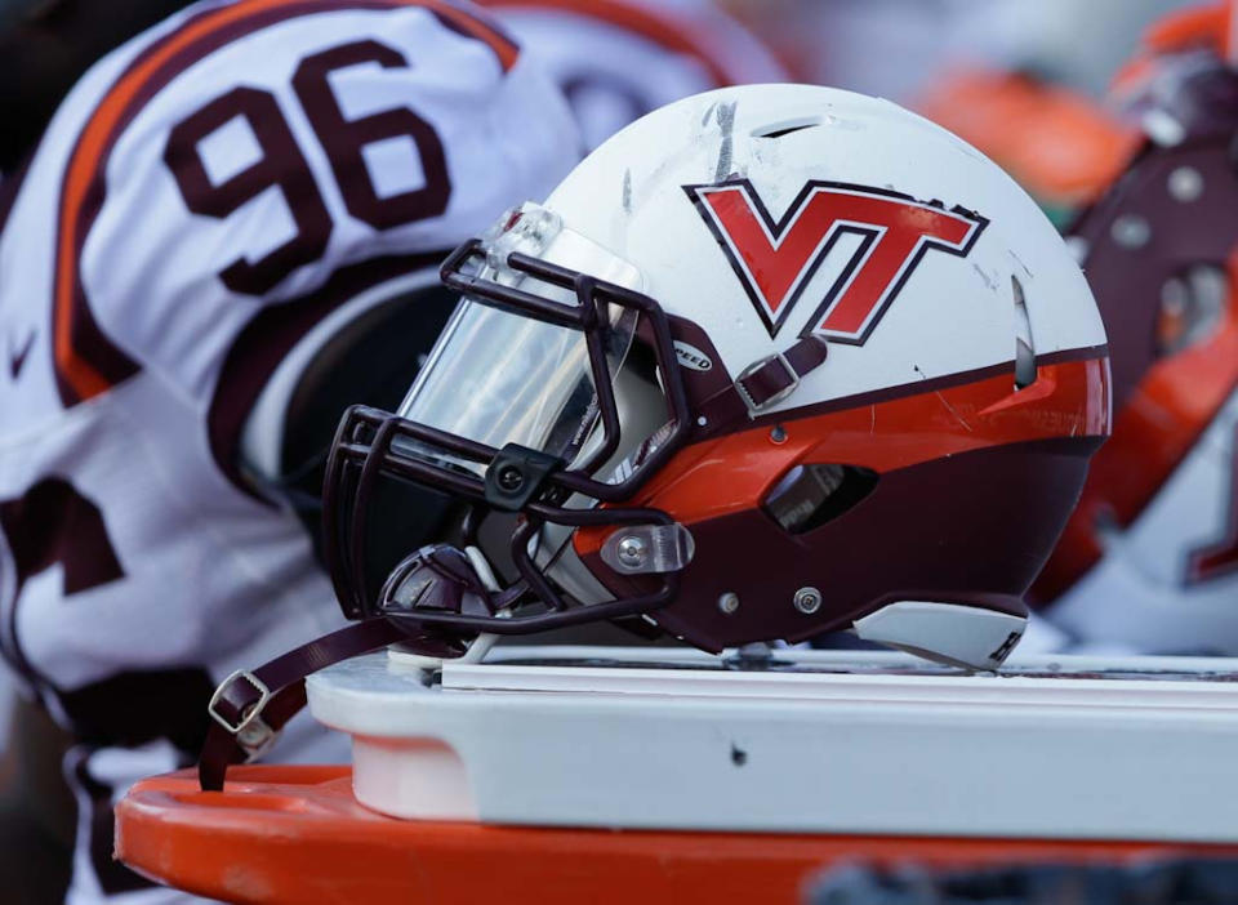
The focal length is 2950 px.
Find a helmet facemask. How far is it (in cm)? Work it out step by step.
Location: (525, 433)
Opposite edges: (451, 634), (595, 244)
Span in pixels = √((595 - 451)² + (634 - 244)²) = 416 px
True span ≈ 18.1 cm
Distance from the camera = focal length · true span / span in pixels = 2950 · 18.1 / 416 = 128.4 cm
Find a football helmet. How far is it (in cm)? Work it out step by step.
Location: (743, 395)
Opposite edges: (324, 498), (1098, 317)
Span in pixels = √((1098 - 324)² + (498 - 317)²) = 795 px
True span ≈ 34.6 cm
Distance from the camera = focal length · true span / span in pixels = 2950 · 34.6 / 795 = 128.4 cm
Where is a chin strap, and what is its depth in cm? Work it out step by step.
Location: (393, 622)
Opposite edges: (197, 763), (489, 567)
Span in pixels = √((489 - 197)² + (763 - 567)²) = 352 px
True span ≈ 15.3 cm
Distance from the camera = focal length · true span / span in pixels = 2950 · 15.3 / 352 = 128.2 cm
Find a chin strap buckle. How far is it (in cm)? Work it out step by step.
Location: (779, 374)
Opposite edges: (743, 400), (824, 342)
Span in pixels = √((824 - 743)² + (400 - 342)²) = 100 px
True span ≈ 4.3 cm
Distance from the camera = focal length · true span / span in pixels = 2950 · 4.3 / 100 = 126.8 cm
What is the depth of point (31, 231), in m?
1.611
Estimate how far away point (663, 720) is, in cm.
113.4
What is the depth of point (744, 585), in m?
1.277
